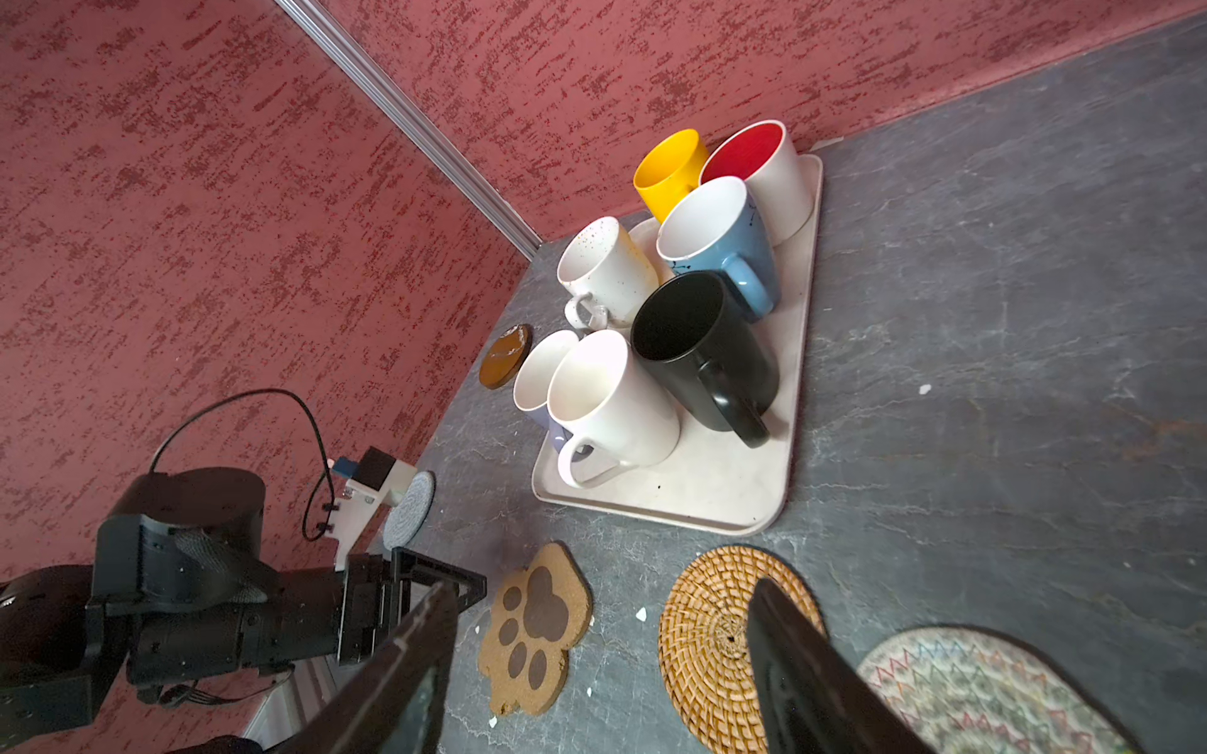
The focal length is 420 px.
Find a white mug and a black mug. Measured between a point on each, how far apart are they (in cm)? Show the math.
White mug: at (605, 271), depth: about 44.3 cm
Black mug: at (698, 347), depth: about 28.1 cm
Difference in the image plane: about 9.9 cm
Depth difference = 44.3 - 28.1 = 16.2 cm
Total distance = sqrt(difference in the image plane^2 + depth difference^2) = sqrt(9.9^2 + 16.2^2) = 19.0 cm
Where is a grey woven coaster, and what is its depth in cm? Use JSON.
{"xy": [396, 532], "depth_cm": 60.5}
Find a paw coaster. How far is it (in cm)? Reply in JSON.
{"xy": [542, 601], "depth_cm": 37.2}
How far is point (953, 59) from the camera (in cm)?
38.0
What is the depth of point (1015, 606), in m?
0.198
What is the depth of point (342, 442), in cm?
67.9
